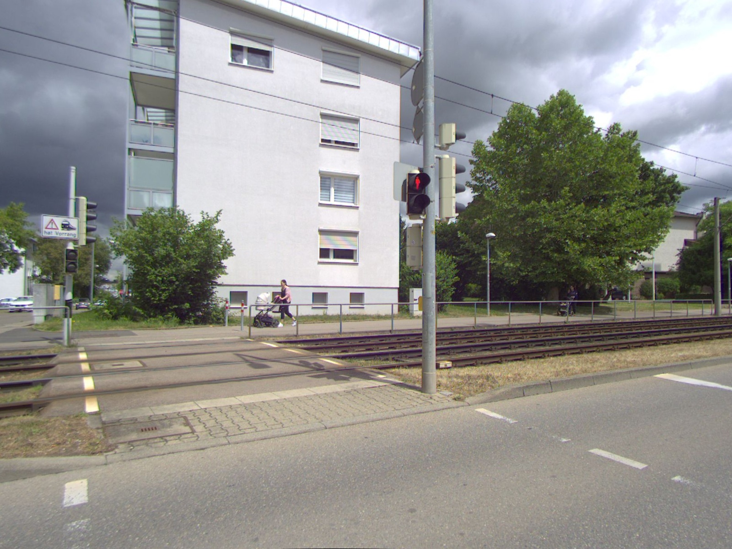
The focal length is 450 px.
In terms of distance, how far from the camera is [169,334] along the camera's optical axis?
12.0m

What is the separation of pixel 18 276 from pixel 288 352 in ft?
218

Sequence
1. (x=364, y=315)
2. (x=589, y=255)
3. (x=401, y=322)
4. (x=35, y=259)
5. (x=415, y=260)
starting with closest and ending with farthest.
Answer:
1. (x=415, y=260)
2. (x=401, y=322)
3. (x=364, y=315)
4. (x=589, y=255)
5. (x=35, y=259)

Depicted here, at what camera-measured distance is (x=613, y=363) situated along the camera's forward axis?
827 cm

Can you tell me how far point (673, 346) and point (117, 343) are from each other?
1319cm

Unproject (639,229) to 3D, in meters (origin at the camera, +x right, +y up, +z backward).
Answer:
(15.99, 2.50, -27.44)

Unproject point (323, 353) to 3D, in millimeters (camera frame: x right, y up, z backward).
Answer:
(-860, -1510, -8855)

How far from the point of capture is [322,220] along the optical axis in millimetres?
20834

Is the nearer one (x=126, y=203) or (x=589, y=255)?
(x=126, y=203)

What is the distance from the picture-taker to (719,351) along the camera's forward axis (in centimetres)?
958

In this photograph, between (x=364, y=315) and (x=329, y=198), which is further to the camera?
(x=329, y=198)

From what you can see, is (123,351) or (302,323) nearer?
(123,351)

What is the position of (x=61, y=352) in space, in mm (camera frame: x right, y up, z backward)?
(-6032, -1488, -8553)

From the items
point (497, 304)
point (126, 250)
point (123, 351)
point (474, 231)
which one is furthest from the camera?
point (474, 231)

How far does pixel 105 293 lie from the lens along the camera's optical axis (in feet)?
49.9

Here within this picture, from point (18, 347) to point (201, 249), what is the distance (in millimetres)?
6515

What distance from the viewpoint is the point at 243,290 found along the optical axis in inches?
771

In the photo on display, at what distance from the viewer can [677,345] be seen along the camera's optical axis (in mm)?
11633

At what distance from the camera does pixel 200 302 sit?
1596 centimetres

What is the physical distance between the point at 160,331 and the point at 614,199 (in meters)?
23.7

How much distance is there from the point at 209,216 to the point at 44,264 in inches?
2115

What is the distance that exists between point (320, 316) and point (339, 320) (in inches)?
54.7

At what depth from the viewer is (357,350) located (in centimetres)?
1093
